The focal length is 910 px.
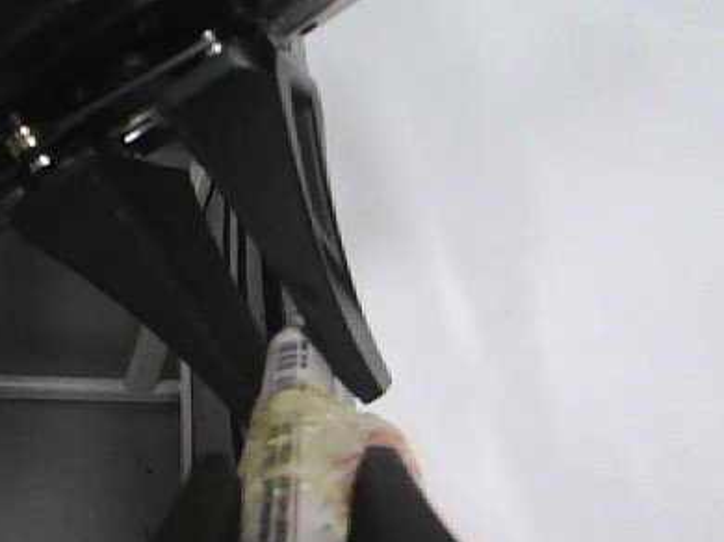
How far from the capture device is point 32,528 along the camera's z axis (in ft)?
3.455

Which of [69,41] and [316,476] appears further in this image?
[69,41]

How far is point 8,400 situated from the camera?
1121mm

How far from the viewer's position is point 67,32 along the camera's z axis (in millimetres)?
160

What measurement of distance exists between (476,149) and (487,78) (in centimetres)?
3.0

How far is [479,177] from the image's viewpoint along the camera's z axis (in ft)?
1.033

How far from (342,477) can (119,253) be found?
85 mm

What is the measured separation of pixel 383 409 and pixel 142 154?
0.139 m

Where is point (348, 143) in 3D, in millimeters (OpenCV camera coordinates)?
(-5, -48, 342)

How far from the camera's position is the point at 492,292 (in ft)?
0.962

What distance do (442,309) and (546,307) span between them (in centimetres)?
3.3

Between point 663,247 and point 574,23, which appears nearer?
point 663,247

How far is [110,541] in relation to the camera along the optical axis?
107.1 centimetres

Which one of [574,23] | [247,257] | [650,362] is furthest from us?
[574,23]

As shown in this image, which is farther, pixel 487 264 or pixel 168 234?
pixel 487 264

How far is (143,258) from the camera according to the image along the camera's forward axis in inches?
6.74

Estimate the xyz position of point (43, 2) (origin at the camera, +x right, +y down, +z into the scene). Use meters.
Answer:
(-0.056, -0.047, 0.159)

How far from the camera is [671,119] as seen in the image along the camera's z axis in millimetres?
297

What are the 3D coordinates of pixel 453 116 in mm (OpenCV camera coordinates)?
(33, -56, 331)

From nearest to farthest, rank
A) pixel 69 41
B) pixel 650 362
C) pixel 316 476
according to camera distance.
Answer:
pixel 316 476, pixel 69 41, pixel 650 362

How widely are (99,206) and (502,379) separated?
151 mm

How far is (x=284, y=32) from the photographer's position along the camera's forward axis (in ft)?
0.615

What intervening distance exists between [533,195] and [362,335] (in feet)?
0.468
